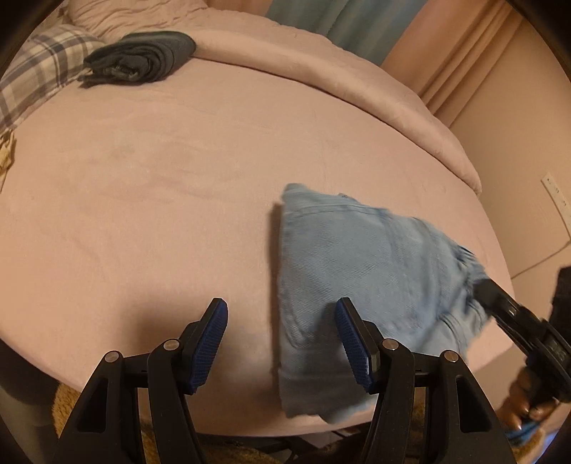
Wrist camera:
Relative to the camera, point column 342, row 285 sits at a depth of 14.7 cm.
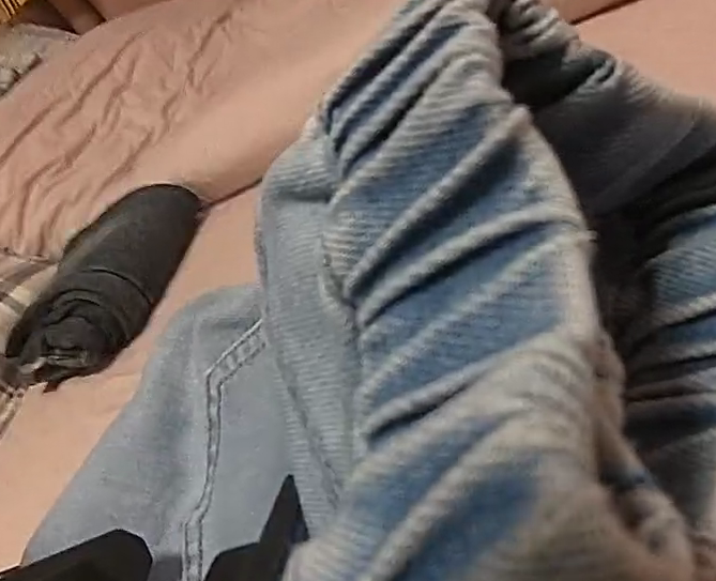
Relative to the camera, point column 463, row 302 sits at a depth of 6.3 cm.
